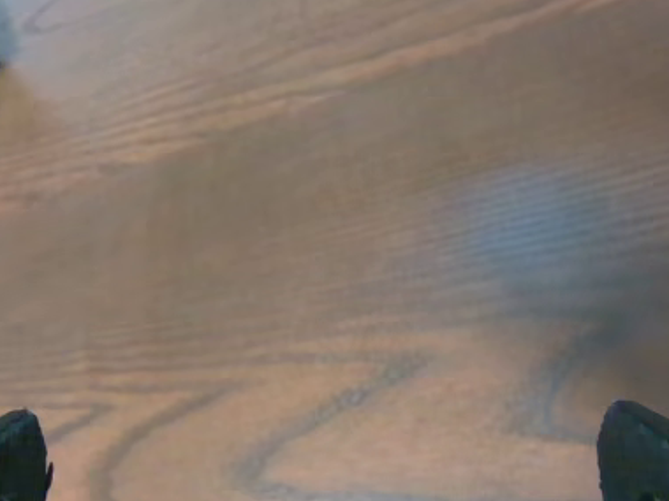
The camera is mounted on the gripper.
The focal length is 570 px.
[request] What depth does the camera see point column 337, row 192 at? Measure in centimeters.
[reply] 33.5 centimetres
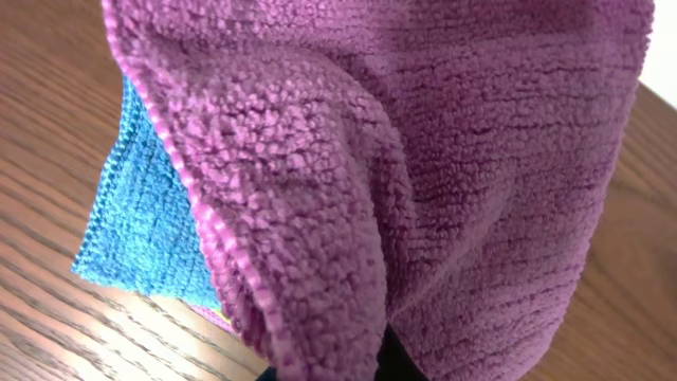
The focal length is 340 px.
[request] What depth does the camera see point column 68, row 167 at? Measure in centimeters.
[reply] 18.9 centimetres
